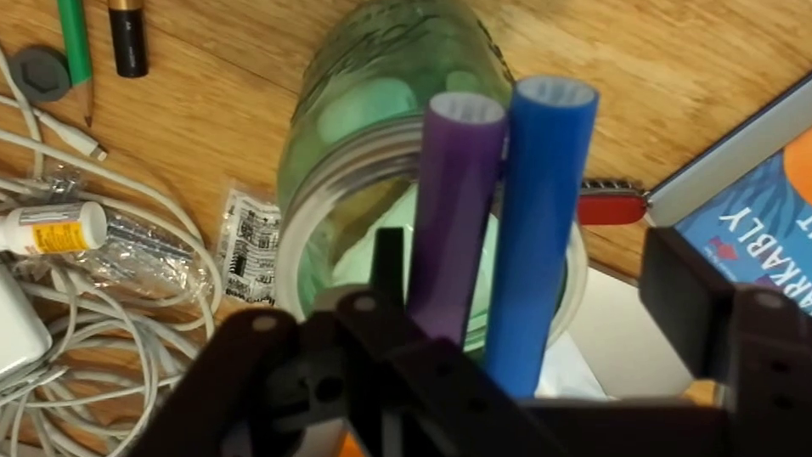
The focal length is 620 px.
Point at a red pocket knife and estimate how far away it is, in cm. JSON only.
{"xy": [613, 206], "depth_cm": 33.9}
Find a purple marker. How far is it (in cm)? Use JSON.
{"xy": [454, 206], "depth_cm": 13.3}
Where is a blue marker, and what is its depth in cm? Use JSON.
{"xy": [542, 206], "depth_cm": 13.4}
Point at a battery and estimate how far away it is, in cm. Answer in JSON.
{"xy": [126, 23], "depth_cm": 28.2}
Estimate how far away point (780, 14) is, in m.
0.305
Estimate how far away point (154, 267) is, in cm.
35.1
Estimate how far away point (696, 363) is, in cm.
14.5
